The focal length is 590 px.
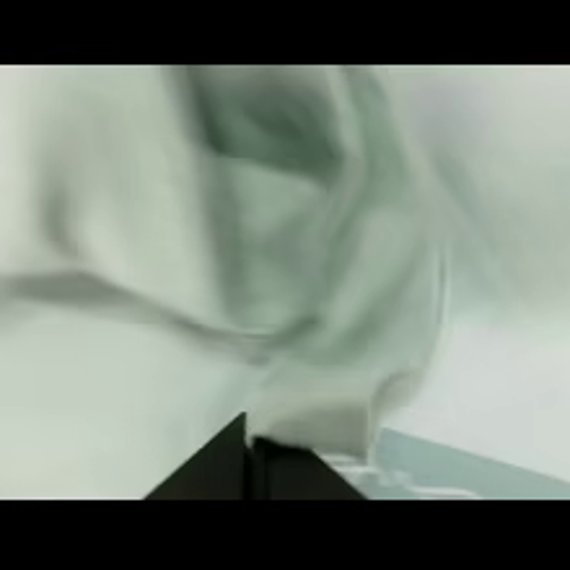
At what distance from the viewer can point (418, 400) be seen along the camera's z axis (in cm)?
17.5

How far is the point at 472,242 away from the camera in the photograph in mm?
149

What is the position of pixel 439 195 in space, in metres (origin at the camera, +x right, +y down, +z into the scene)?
(0.038, -0.022, 0.150)

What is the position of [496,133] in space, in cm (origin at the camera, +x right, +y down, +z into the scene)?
(4.6, -3.3, 13.5)

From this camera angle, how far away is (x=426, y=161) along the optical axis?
14.7 centimetres

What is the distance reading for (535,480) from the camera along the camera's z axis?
0.548ft

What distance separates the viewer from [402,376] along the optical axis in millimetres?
174

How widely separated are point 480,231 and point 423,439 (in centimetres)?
6.8

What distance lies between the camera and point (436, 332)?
16.4 centimetres

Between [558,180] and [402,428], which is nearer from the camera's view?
[558,180]

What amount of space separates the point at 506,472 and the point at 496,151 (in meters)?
0.091

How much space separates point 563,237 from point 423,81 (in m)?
0.046

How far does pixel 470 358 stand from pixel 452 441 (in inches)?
1.18

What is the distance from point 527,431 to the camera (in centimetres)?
16.2

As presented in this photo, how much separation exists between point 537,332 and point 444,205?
38 mm

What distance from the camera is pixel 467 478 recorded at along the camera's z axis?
0.178 metres

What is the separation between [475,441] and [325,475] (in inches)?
2.07

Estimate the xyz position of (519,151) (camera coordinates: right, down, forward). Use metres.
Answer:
(0.050, -0.029, 0.134)

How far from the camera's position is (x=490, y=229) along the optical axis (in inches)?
5.72
